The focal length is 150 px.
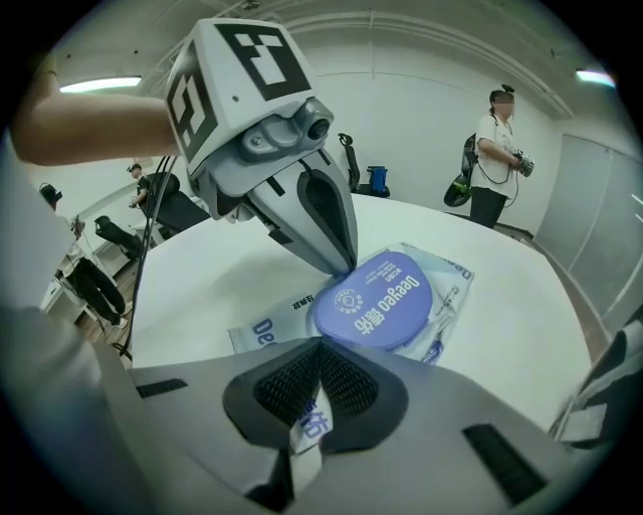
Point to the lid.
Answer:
[386,302]

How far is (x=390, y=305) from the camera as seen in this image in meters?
0.110

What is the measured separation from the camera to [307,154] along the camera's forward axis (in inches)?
3.96

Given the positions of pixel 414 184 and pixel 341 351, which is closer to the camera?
pixel 341 351

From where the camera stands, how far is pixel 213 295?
0.169 metres

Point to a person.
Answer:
(497, 150)

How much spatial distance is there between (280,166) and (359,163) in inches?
101.57

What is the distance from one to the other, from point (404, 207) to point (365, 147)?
2308mm

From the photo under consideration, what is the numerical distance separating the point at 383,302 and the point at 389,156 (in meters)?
2.671

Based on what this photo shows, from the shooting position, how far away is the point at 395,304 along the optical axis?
11.0cm

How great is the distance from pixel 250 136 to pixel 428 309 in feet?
0.543

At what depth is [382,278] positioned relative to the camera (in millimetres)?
127

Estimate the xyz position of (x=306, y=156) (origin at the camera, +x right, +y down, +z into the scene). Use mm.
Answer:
(-11, -82, 102)

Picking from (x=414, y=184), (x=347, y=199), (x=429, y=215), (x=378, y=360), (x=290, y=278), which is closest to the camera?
(x=378, y=360)

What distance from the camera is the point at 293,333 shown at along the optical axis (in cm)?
12.5

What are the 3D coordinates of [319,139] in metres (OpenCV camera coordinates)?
(-0.001, -0.090, 0.093)

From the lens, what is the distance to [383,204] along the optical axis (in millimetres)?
366

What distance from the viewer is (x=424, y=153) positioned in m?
1.782

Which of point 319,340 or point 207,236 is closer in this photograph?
point 319,340
